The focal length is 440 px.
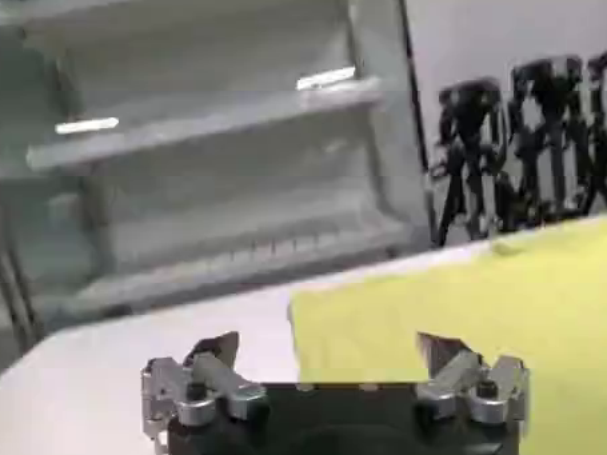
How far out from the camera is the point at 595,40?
1664 mm

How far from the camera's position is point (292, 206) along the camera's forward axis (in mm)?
1453

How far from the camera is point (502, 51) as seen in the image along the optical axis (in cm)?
163.1

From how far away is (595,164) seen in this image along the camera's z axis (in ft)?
4.757

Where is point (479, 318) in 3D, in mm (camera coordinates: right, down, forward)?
(175, 90, 435)

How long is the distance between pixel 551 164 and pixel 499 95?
0.335 metres

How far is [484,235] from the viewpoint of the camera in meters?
1.208

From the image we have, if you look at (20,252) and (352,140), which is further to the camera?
(352,140)

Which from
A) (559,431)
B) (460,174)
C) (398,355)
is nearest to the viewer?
(559,431)

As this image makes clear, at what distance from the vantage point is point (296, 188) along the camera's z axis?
1443 mm

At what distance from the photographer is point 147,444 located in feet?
1.121

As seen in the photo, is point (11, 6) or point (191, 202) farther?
point (191, 202)

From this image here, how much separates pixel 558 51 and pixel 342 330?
1.682 metres

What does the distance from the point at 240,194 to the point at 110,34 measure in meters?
0.597

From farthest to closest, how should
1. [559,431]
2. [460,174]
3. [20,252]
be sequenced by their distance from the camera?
[460,174]
[20,252]
[559,431]

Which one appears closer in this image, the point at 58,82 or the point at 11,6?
the point at 11,6

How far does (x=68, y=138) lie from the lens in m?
1.362

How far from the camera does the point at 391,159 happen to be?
1202mm

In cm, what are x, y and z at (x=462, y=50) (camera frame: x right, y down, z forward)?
(58.0, -64.7, 161.4)

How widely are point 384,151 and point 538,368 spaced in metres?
0.971

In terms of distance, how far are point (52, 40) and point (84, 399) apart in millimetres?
1144

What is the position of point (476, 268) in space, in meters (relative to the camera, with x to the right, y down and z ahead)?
(0.223, 0.053, 0.566)

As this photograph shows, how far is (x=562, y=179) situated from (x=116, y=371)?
1279 mm
